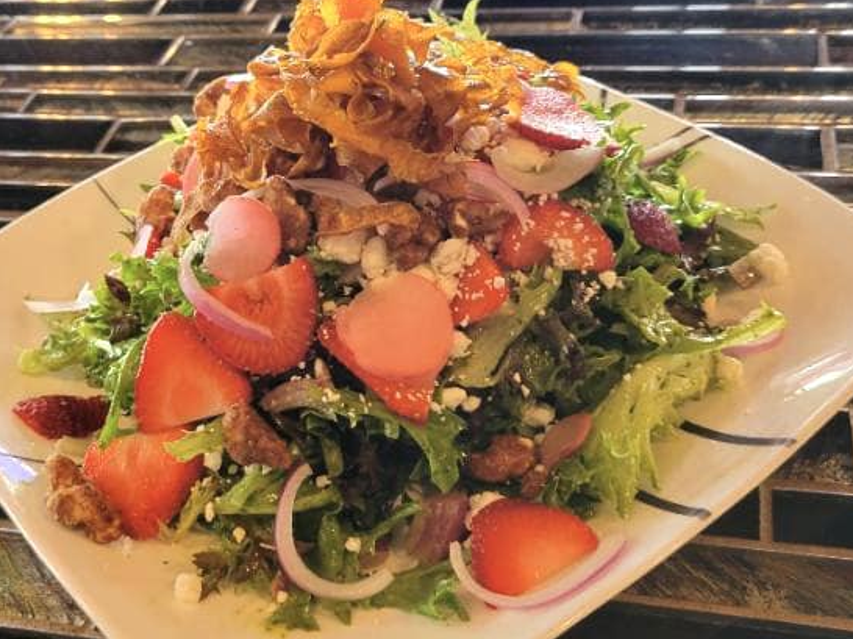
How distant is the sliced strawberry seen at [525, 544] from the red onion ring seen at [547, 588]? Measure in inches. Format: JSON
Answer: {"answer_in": 0.5}
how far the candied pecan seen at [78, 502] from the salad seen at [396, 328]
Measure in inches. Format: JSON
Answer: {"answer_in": 3.8}
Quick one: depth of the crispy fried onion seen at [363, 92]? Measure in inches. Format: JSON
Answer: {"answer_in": 17.9}
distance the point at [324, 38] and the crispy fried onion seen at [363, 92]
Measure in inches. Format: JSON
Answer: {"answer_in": 0.8}
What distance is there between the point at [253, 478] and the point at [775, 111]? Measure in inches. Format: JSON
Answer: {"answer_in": 9.7}
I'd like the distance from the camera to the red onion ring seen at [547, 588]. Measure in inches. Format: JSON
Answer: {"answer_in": 16.3}
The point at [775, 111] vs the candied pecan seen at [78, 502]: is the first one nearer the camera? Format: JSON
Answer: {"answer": false}
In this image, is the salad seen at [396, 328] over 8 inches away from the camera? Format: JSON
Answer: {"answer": true}
